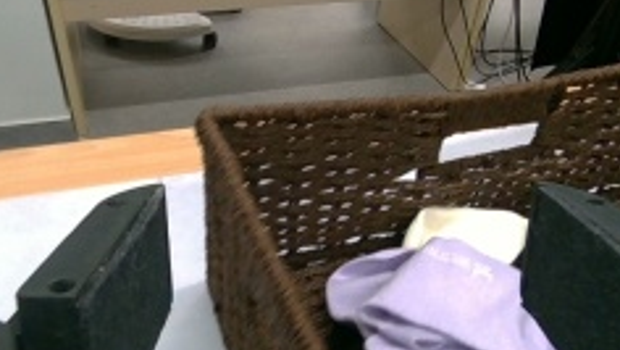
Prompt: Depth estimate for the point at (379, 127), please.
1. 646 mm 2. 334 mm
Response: 2

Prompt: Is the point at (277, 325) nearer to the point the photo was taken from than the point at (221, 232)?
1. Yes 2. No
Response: 1

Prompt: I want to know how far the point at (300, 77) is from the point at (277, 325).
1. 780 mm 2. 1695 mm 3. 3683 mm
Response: 2

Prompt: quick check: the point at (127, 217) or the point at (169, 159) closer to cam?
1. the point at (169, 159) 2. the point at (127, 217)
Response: 2

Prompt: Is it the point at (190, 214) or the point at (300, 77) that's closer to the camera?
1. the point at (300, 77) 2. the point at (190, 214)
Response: 2

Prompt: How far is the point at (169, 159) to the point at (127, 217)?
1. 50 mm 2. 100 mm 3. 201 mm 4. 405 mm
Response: 4

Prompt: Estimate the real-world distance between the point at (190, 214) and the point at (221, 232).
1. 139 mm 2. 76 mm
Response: 1

